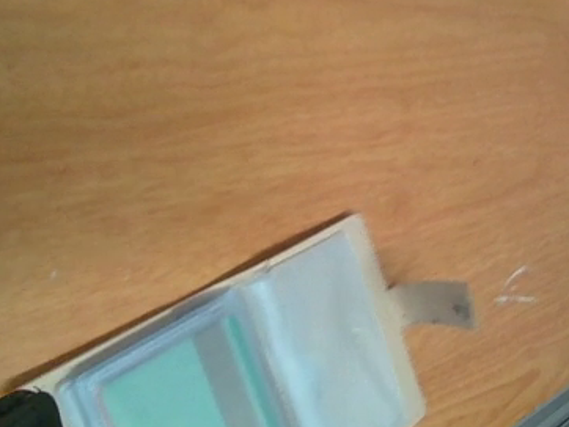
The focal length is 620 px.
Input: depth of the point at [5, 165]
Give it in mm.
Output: 193 mm.
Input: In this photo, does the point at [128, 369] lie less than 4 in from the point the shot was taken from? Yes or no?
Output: No.
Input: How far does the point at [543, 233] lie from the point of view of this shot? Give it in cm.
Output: 38.4 cm.
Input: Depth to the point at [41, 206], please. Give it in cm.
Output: 19.8 cm.
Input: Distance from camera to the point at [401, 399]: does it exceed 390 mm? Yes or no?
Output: No.
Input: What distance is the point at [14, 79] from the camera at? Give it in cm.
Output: 19.6 cm.
